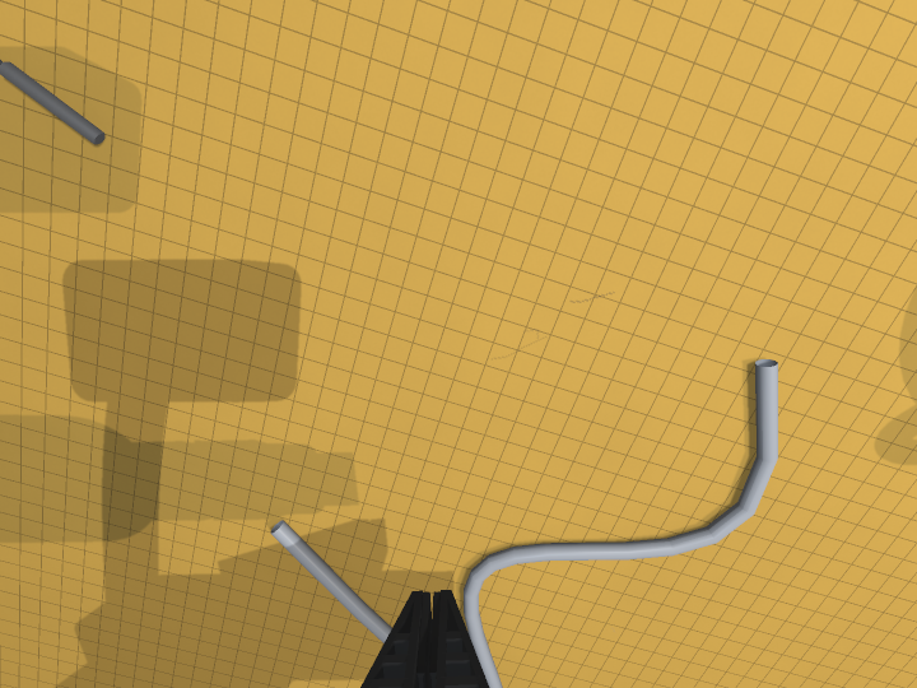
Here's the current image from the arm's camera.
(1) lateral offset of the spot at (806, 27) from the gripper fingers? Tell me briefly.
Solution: Around 4.0 inches to the right.
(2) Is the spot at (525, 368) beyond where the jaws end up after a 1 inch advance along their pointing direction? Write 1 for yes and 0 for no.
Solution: 1
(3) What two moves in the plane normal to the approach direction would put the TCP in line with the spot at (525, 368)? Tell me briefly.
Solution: Just 1.2 inches to the right and 1.8 inches up.
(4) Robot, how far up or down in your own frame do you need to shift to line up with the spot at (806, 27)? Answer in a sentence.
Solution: I'd say 5.8 inches up.
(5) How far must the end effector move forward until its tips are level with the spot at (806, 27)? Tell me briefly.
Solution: Approximately 2.1 inches.
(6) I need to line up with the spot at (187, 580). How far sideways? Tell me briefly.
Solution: 4.2 inches to the left, approximately.
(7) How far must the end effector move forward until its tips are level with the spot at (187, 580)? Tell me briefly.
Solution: Still 2.4 inches.
